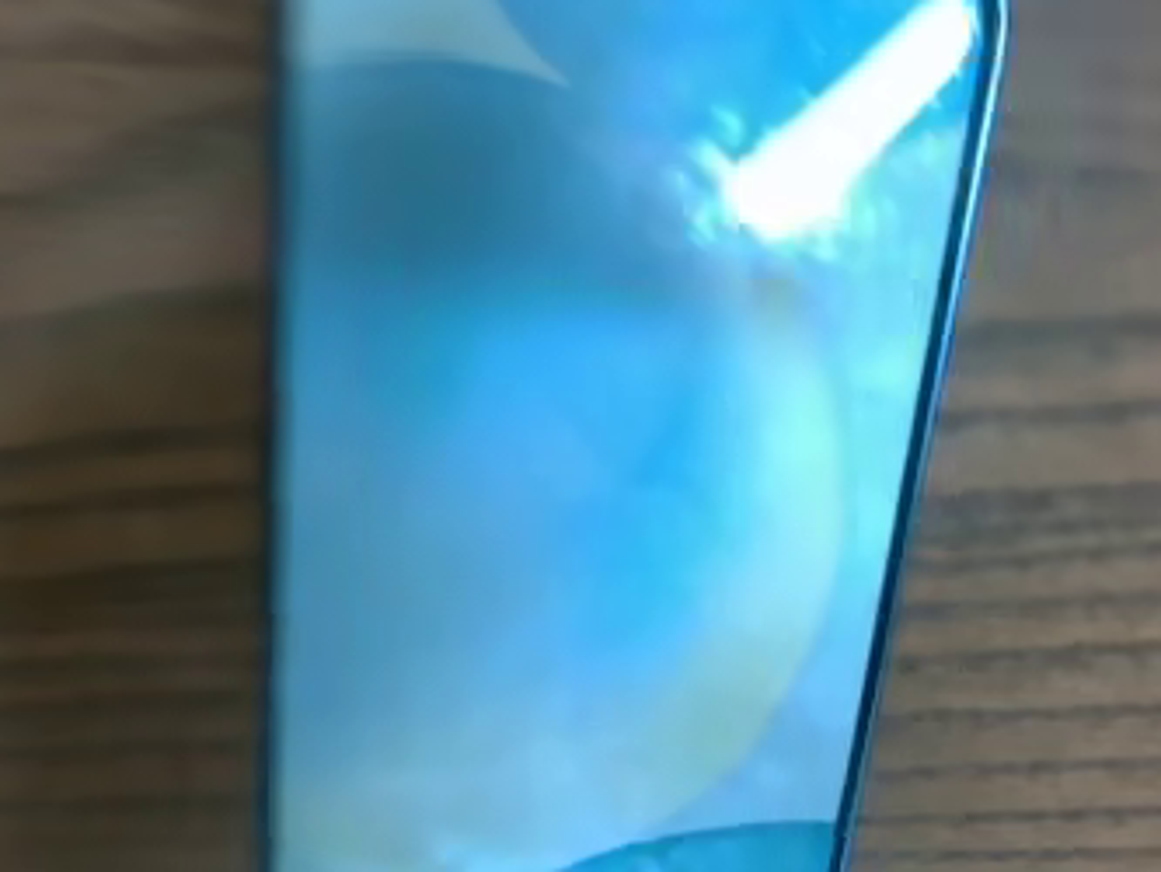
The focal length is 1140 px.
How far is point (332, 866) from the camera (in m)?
0.143
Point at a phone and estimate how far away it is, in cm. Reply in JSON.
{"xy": [629, 148], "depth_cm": 11.5}
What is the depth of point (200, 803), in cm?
15.3
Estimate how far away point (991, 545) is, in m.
0.141
